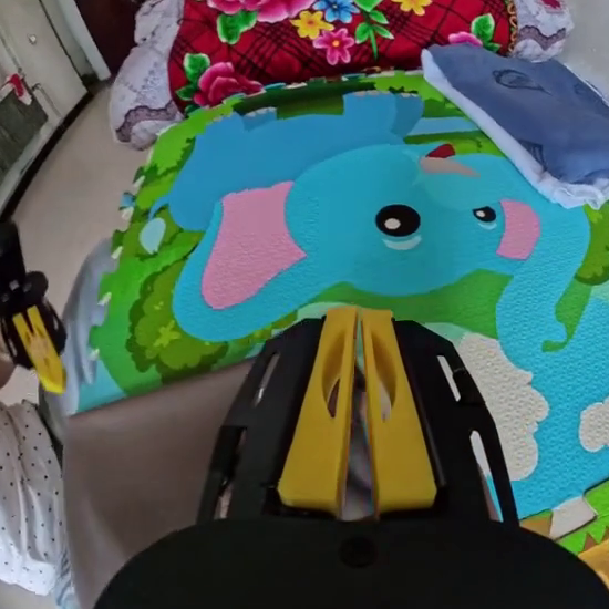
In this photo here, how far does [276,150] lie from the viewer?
1.863 ft

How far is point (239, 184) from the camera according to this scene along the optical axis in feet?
1.774

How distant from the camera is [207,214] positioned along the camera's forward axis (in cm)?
52.3

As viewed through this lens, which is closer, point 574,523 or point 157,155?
point 574,523

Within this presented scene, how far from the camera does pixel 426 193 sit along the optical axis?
0.447m

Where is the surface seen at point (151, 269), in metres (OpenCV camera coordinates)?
(-0.259, -0.058, 0.496)

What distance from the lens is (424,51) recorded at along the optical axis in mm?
593

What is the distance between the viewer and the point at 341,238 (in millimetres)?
434

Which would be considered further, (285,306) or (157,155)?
(157,155)

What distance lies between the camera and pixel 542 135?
0.386 metres

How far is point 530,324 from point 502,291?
57mm

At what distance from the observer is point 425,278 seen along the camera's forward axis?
1.238 ft

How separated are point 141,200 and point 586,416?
83.8 cm

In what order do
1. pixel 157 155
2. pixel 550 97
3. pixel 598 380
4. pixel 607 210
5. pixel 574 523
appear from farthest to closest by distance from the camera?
1. pixel 157 155
2. pixel 550 97
3. pixel 607 210
4. pixel 598 380
5. pixel 574 523

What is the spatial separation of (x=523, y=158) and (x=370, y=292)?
38.3 centimetres

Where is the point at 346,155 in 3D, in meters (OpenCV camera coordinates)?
(0.069, -0.269, 0.525)

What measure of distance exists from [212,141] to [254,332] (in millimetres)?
488

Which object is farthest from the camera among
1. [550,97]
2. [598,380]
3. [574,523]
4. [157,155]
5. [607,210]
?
[157,155]

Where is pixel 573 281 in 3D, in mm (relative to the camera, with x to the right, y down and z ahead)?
(365, -34, 325)

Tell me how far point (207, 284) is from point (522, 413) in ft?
1.443

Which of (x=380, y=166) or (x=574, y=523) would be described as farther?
(x=380, y=166)

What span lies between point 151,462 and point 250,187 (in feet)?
1.461

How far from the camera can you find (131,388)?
15.59 inches
